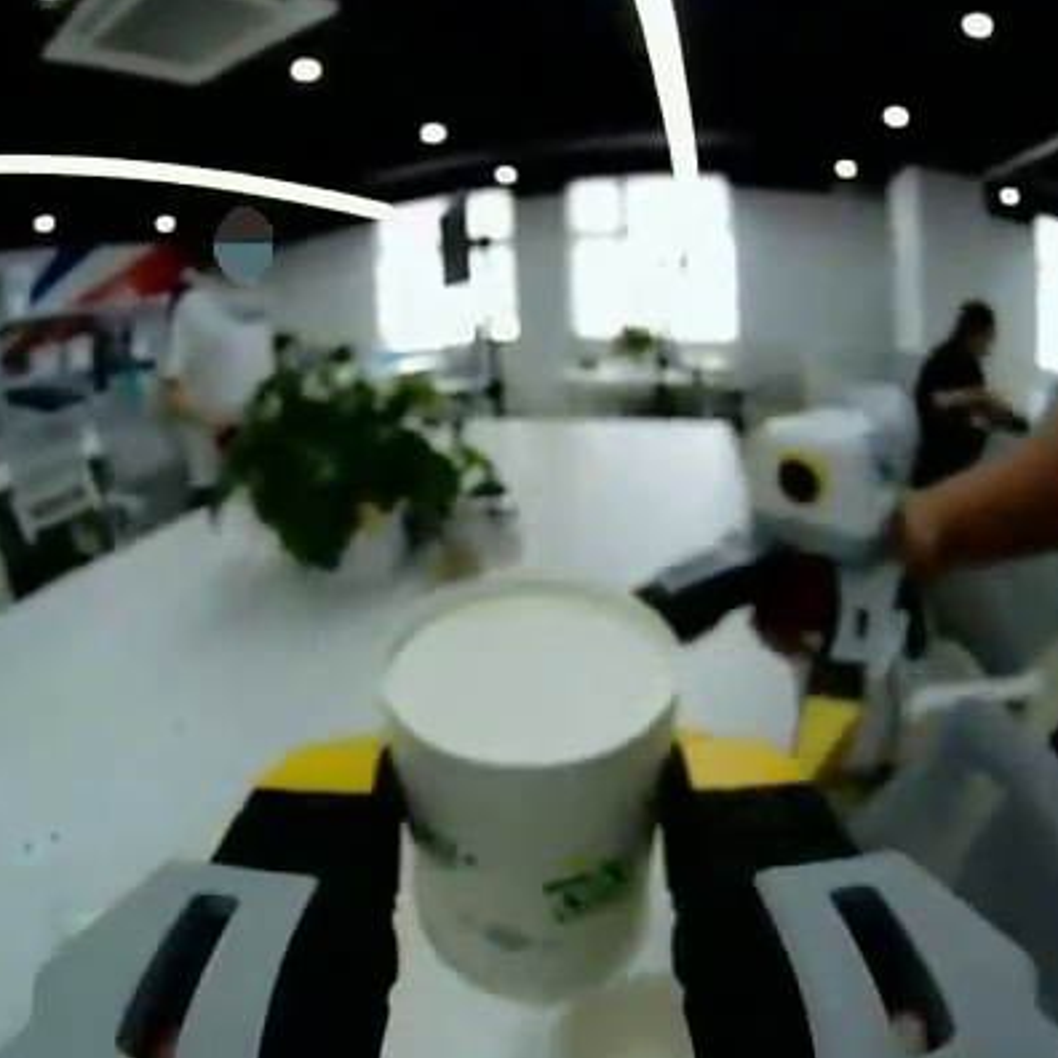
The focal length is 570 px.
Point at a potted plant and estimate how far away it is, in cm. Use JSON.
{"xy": [340, 452], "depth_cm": 68.0}
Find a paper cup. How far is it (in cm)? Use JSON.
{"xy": [530, 687], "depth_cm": 8.5}
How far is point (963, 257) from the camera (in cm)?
336.1
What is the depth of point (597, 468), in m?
1.35
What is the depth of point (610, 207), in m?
5.01
